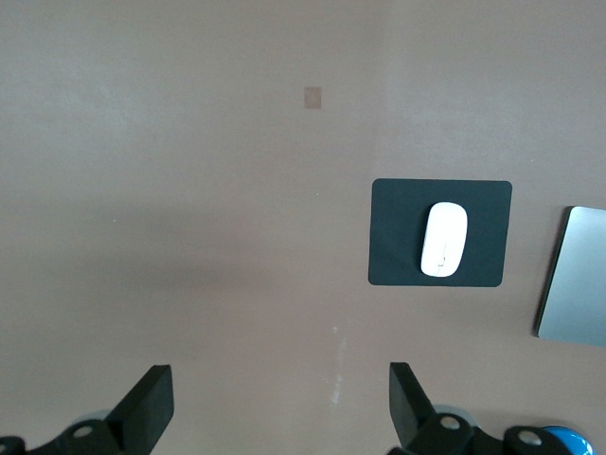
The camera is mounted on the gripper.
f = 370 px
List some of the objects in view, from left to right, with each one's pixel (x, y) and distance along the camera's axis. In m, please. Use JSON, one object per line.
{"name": "dark mouse pad", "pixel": [400, 209], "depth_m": 0.547}
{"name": "white computer mouse", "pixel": [445, 236], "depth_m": 0.534}
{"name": "silver laptop", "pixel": [574, 310], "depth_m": 0.566}

